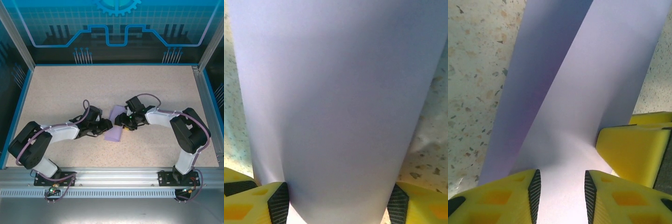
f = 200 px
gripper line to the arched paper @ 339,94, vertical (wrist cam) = 5 cm up
